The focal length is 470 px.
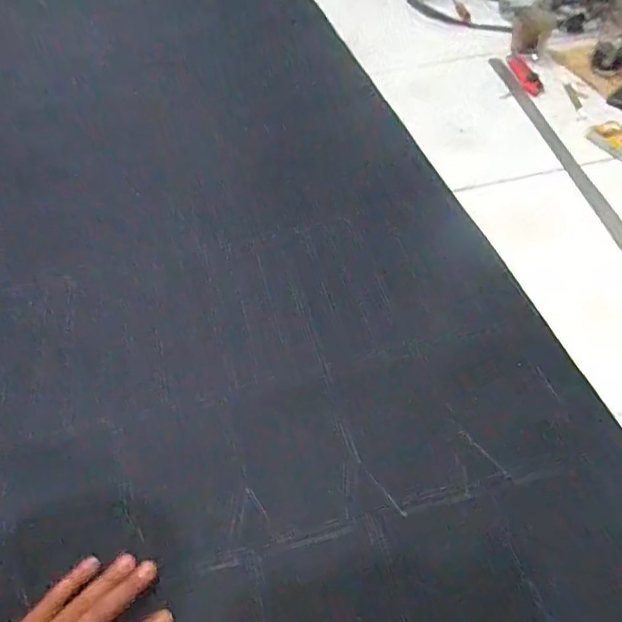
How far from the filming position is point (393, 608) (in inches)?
16.32

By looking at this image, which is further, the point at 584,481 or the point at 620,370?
the point at 620,370

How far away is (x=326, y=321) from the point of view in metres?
0.503

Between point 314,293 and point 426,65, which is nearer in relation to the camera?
point 314,293

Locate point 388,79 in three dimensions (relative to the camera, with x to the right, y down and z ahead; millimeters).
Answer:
(167, -498, 1033)

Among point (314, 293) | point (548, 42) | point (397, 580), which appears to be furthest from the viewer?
point (548, 42)

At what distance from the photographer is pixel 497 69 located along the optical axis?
0.994m

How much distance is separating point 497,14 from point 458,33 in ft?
0.473

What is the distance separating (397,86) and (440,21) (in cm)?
24.3

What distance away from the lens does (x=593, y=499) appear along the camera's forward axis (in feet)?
1.406

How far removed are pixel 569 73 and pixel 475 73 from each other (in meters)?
0.178

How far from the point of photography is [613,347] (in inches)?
21.37

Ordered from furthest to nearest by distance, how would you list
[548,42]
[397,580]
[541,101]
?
[548,42]
[541,101]
[397,580]

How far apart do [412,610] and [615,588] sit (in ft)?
0.554

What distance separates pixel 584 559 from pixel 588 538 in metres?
0.019

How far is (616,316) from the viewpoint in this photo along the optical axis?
1.857 ft

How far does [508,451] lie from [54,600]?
16.85 inches

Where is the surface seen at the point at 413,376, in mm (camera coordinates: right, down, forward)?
(108, 70, 494)

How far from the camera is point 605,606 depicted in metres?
0.379

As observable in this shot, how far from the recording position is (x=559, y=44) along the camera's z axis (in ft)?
3.210

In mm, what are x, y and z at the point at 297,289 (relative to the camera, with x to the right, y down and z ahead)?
(-14, -22, 494)

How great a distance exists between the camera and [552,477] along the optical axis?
0.441 metres

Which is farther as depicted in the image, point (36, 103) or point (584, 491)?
point (36, 103)
